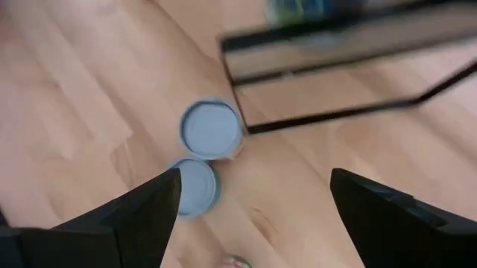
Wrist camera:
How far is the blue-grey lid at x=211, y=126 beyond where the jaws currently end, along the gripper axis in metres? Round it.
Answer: 0.14
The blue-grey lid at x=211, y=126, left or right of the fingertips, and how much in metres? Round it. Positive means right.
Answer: -0.04
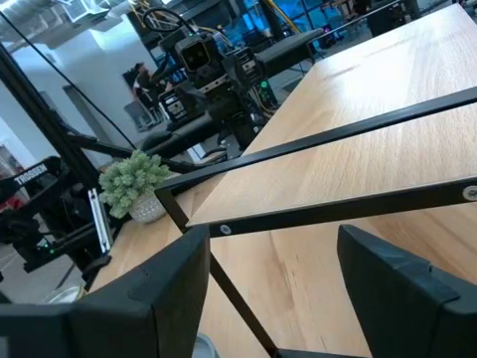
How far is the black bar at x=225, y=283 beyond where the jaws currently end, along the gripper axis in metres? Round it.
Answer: 0.10
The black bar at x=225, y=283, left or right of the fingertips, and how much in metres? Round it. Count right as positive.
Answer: -0.03
